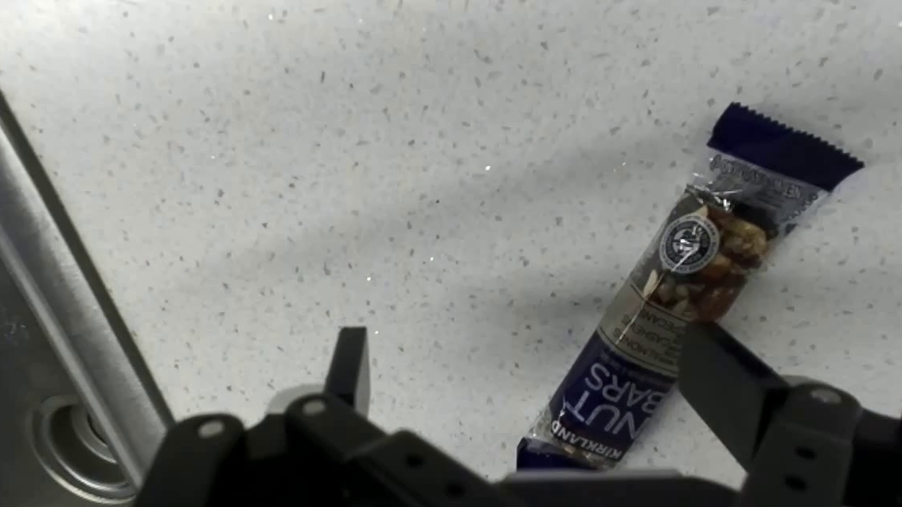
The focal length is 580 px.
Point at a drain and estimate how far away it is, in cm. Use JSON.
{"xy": [68, 440], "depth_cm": 53.0}
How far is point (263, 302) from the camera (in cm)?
25.3
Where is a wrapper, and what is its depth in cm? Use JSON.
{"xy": [769, 172], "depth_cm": 18.6}
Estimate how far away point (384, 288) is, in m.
0.240
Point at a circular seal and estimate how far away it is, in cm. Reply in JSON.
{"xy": [687, 247], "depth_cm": 19.3}
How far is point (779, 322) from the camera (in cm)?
21.7
